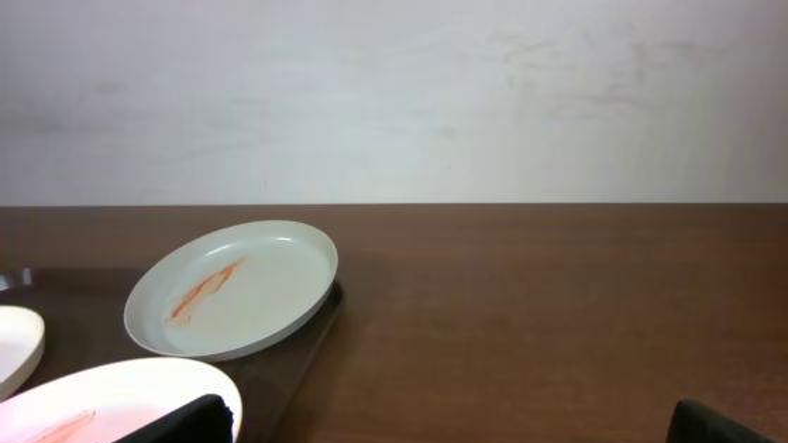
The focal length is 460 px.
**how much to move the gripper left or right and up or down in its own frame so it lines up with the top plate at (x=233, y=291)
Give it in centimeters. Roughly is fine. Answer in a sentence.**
The sideways and vertical offset from the gripper's axis to the top plate at (x=233, y=291) is 21 cm to the left and 14 cm down.

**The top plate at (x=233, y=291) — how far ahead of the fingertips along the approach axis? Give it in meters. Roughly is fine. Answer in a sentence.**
Projected onto the approach axis, the distance from the fingertips to the top plate at (x=233, y=291) comes to 0.31 m.

